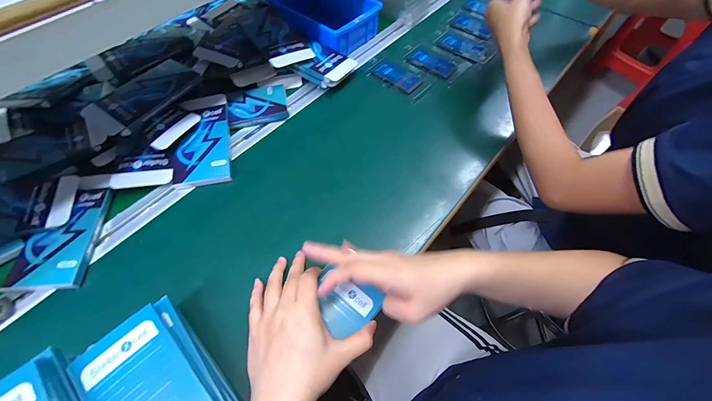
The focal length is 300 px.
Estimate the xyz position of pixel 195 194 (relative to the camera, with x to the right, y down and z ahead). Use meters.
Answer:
(-0.220, -0.008, 0.417)

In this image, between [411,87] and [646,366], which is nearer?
[646,366]

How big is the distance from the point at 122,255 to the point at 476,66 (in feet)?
2.06

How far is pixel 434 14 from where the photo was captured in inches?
25.59

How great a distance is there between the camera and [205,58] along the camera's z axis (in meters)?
0.50

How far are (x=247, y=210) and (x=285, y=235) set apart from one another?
0.212 ft

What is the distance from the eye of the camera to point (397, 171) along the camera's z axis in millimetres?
441

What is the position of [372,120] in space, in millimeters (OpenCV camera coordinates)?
(25, -126, 479)

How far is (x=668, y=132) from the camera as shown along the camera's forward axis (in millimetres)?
309

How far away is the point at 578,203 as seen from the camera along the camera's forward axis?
374 mm

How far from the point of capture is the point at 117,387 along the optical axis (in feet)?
0.82

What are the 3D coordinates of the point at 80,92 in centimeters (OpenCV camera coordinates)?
(-44.0, -17.2, 48.5)

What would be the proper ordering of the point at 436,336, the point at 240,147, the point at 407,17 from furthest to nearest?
the point at 407,17 > the point at 436,336 > the point at 240,147

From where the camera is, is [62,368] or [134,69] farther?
[134,69]

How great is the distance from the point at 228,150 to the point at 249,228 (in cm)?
12.7

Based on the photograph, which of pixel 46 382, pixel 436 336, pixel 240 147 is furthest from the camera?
pixel 436 336

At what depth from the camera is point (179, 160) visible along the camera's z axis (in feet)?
1.41

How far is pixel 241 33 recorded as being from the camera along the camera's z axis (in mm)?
532

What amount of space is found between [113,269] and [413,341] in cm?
45.6

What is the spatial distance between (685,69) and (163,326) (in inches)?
25.23

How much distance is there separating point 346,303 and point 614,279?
265mm

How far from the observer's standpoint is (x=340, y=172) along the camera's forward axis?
0.43 meters
